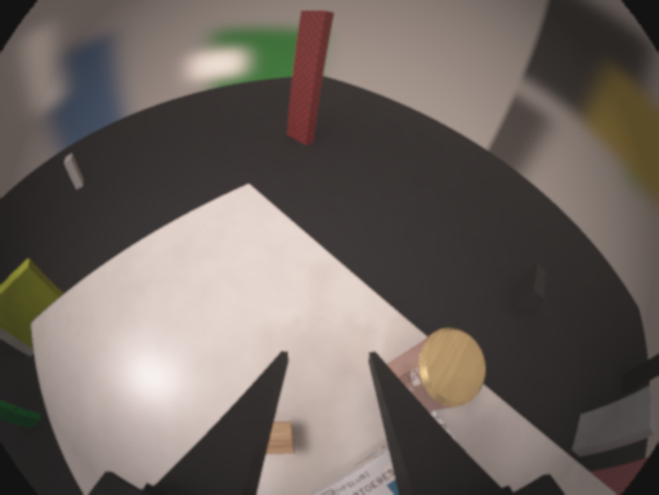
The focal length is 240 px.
Give an estimate of the distance between the block at (281, 438) and the point at (175, 289). A rough figure will do.
0.2 m
Report the depth difference of the point at (385, 240) with respect to the can at (442, 369). A rough figure will do.
1.2 m
which one closer to camera, the block at (281, 438) or the point at (346, 141)?
the block at (281, 438)
